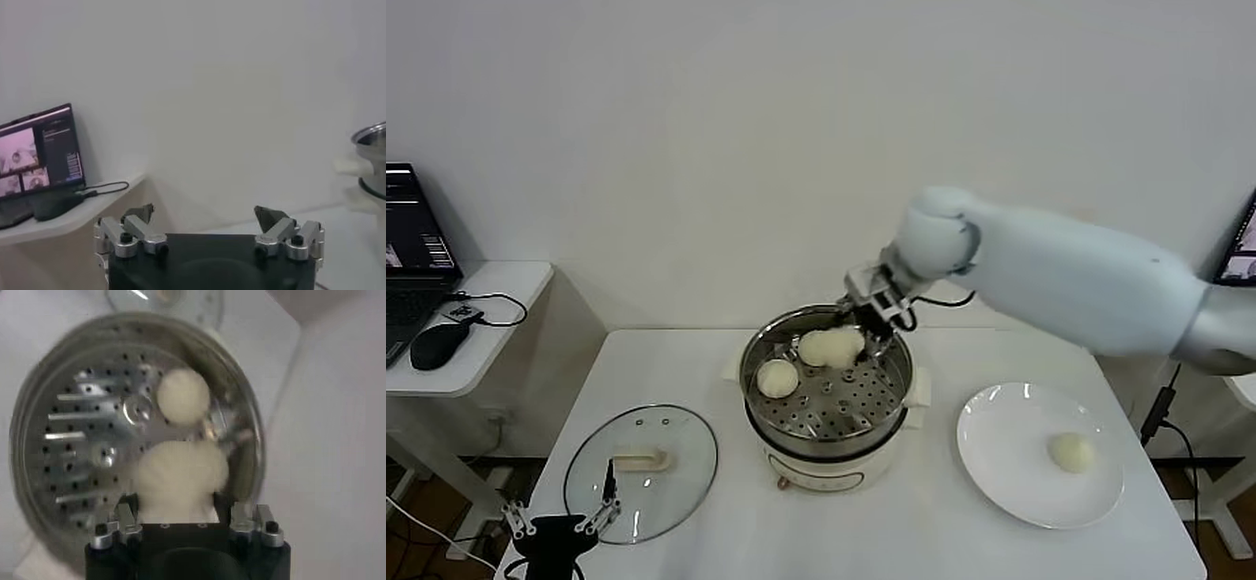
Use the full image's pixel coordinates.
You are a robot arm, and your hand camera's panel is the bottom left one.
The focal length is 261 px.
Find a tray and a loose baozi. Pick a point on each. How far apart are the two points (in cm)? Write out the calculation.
Tray: pixel (81, 439), depth ≈ 31.6 cm
Loose baozi: pixel (184, 396), depth ≈ 33.7 cm
Difference across the image ≈ 13.8 cm
Depth difference = 33.7 - 31.6 = 2.1 cm
Distance = √(difference across the image² + depth difference²) = √(13.8² + 2.1²) = 14.0 cm
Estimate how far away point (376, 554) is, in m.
0.353
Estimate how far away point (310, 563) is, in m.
0.411
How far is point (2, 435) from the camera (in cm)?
40.7
